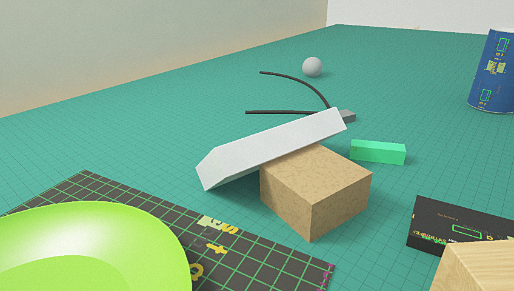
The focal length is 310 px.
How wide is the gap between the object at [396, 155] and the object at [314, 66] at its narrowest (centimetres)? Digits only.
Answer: 30
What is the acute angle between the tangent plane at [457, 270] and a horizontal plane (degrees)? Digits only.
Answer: 90
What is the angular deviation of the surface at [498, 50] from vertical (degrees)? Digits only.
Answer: 0
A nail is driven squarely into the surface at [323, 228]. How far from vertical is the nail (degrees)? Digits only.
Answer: 90
